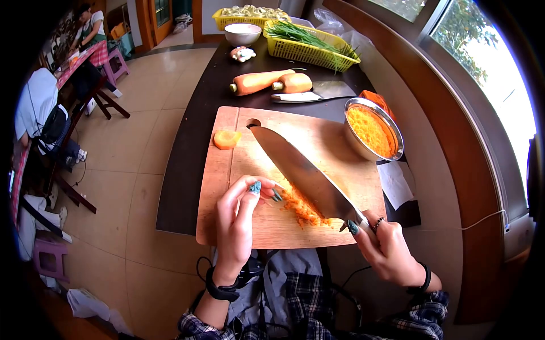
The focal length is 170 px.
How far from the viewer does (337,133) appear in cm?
34.8

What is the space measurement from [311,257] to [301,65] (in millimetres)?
611

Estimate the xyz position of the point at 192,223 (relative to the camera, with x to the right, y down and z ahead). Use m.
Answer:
(-0.120, 0.068, 0.231)

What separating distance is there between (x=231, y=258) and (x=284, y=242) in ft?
0.30

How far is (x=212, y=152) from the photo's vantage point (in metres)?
0.28

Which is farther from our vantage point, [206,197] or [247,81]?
[247,81]

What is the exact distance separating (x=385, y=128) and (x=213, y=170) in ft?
1.29

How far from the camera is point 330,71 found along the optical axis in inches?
19.96

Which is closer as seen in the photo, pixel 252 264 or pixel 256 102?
pixel 252 264

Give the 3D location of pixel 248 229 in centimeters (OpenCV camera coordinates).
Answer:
(-2.7, 5.4, 17.5)

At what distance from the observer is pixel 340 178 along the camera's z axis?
12.08 inches

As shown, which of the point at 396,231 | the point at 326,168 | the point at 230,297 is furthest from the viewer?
the point at 326,168

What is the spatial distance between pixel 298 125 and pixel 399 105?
1.491ft

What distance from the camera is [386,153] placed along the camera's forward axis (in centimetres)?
31.5

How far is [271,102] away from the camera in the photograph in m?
0.38

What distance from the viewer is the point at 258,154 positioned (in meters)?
0.29

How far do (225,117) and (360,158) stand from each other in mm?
288

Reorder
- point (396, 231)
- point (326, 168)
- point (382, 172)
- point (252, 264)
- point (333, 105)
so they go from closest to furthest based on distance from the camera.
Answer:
1. point (396, 231)
2. point (252, 264)
3. point (326, 168)
4. point (382, 172)
5. point (333, 105)

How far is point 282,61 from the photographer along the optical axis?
1.568 feet

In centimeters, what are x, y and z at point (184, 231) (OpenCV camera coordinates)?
(-13.6, 8.1, 23.0)

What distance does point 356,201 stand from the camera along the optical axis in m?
0.29

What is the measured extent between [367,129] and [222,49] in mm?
517
